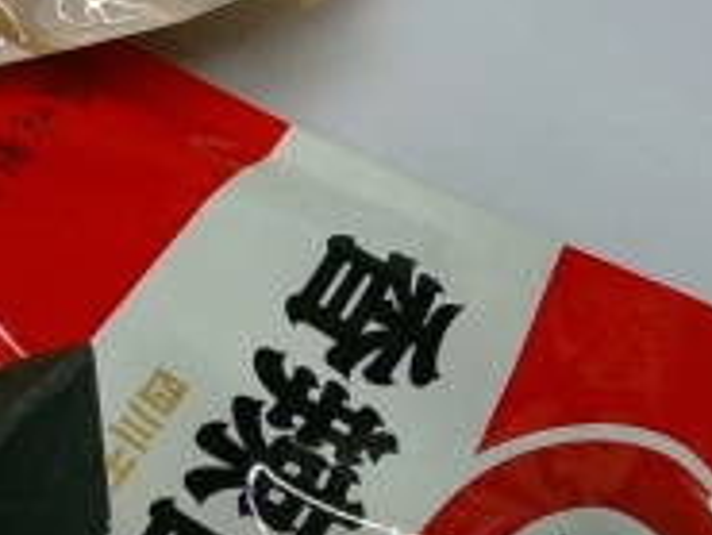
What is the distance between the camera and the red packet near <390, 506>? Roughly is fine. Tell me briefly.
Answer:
12 cm or so.
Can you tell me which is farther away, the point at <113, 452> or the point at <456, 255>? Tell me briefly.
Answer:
The more distant is the point at <456, 255>.
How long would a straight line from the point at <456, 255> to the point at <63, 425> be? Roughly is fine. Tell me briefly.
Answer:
Around 9 cm.
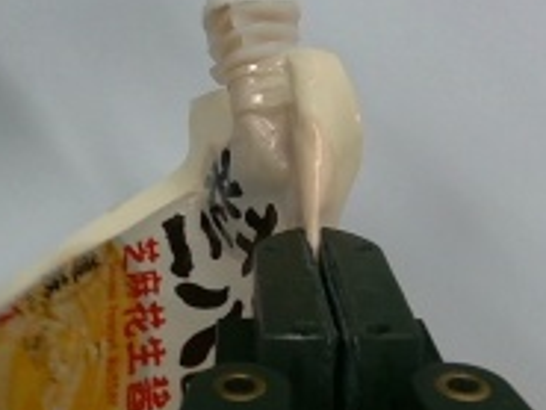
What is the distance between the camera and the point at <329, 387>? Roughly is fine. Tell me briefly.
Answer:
8 cm or so.
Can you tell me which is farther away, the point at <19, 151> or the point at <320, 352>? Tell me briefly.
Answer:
The more distant is the point at <19, 151>.
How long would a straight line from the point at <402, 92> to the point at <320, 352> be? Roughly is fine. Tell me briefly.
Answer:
Around 20 cm.
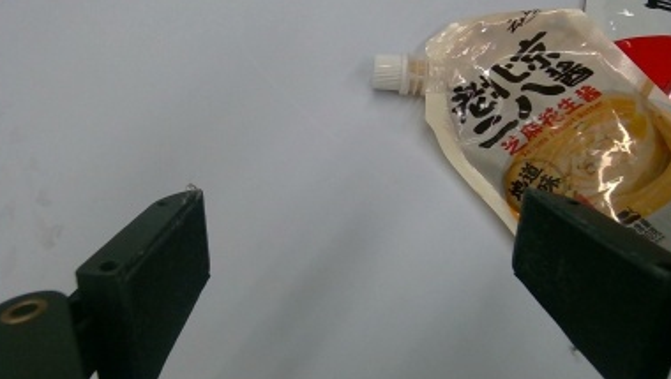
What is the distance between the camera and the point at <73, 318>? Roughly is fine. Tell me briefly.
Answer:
6 cm or so.
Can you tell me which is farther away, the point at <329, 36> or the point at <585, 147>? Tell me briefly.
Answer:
The more distant is the point at <329, 36>.
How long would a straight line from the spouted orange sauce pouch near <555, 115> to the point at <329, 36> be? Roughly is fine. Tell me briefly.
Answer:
Around 12 cm.
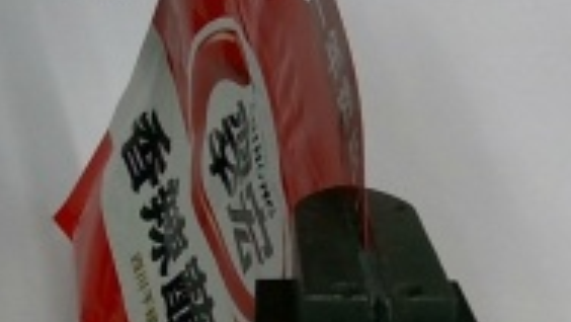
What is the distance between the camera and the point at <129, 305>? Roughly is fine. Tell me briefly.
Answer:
22 cm or so.
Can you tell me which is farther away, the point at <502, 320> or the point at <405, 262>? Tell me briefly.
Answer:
The more distant is the point at <502, 320>.
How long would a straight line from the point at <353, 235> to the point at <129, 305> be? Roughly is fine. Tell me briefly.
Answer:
Around 15 cm.
